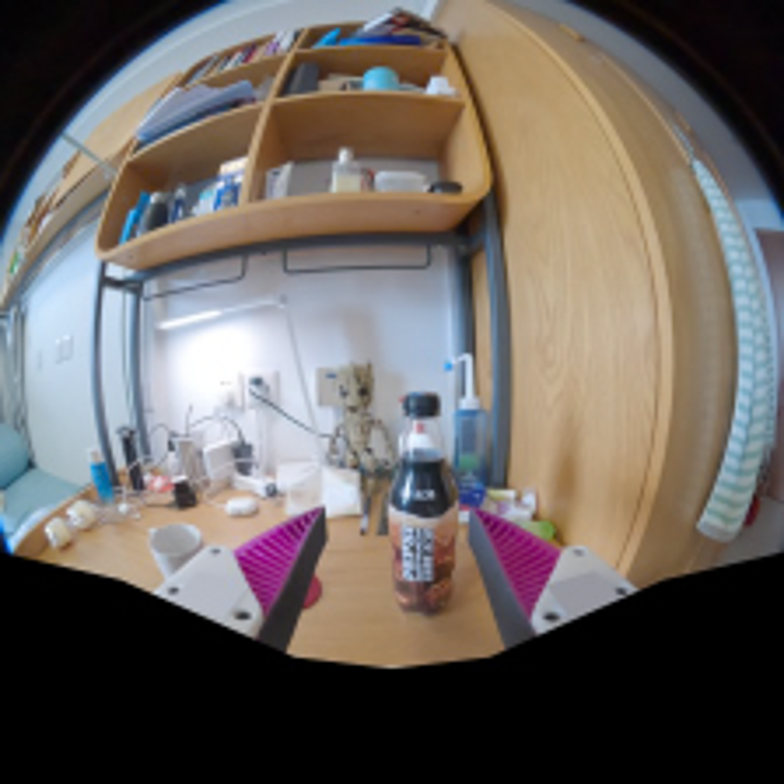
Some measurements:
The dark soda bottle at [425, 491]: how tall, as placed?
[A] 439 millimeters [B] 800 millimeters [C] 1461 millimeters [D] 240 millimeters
[D]

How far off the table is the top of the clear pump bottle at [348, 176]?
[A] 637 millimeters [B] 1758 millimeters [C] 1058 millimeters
[A]

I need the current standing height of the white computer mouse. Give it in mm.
21 millimeters.

